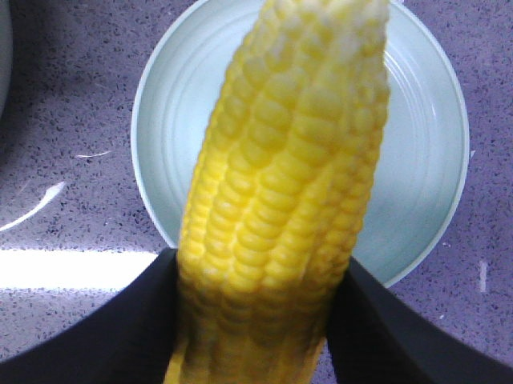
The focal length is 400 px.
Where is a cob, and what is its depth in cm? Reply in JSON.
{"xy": [280, 191], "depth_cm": 8.6}
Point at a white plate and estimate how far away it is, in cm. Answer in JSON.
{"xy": [421, 172], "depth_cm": 25.0}
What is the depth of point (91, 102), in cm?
24.6
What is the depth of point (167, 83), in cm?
23.3
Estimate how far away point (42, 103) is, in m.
0.243
